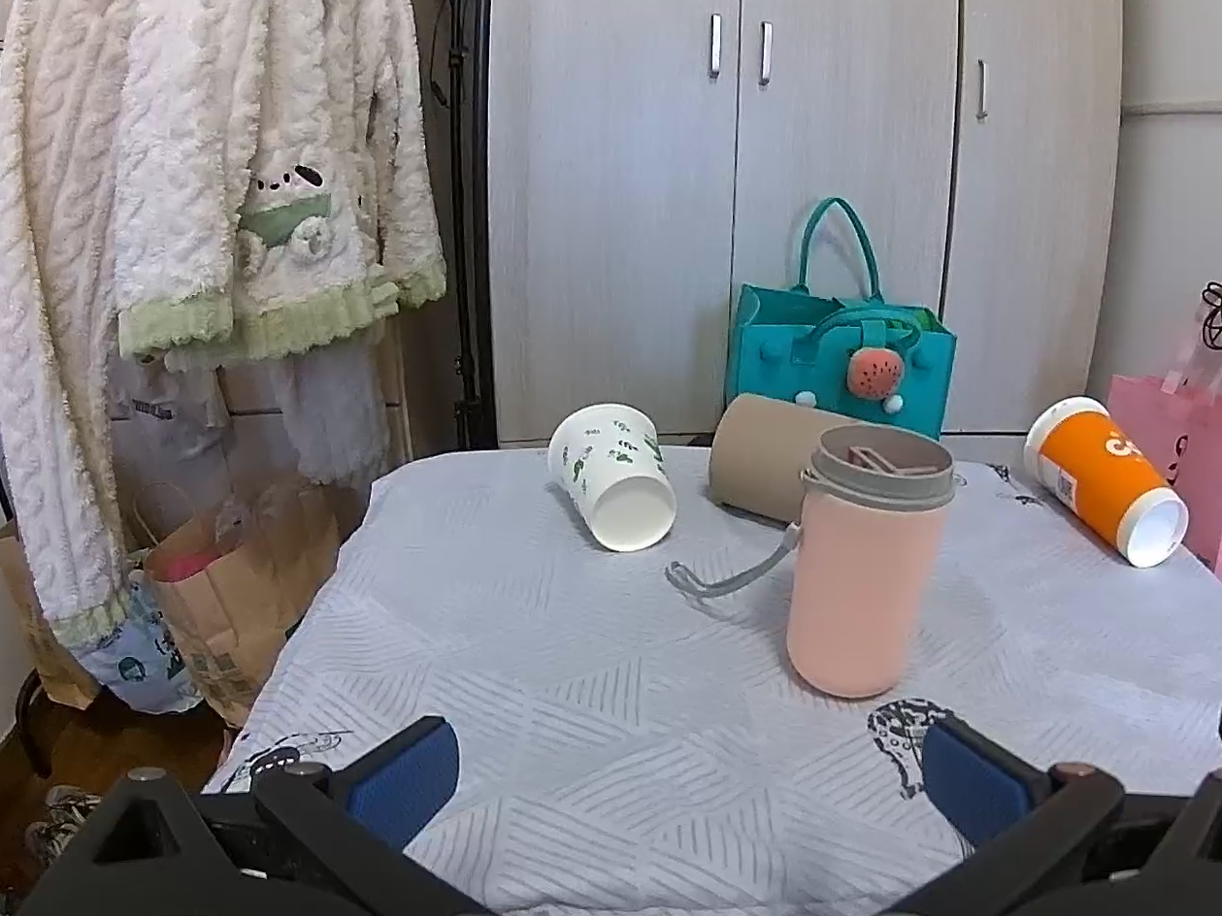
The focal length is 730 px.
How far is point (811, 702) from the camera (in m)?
0.325
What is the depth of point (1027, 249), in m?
1.060
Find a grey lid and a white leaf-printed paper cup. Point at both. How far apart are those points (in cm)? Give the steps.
Grey lid: pixel (875, 478), depth ≈ 27.3 cm
White leaf-printed paper cup: pixel (606, 456), depth ≈ 42.7 cm
Difference in the image plane ≈ 12.3 cm
Depth difference = 42.7 - 27.3 = 15.4 cm
Distance = √(difference in the image plane² + depth difference²) = √(12.3² + 15.4²) = 19.7 cm
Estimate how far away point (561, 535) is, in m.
0.452
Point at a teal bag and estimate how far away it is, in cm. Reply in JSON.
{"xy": [795, 343], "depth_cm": 88.0}
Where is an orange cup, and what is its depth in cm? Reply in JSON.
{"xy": [1080, 456], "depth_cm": 49.4}
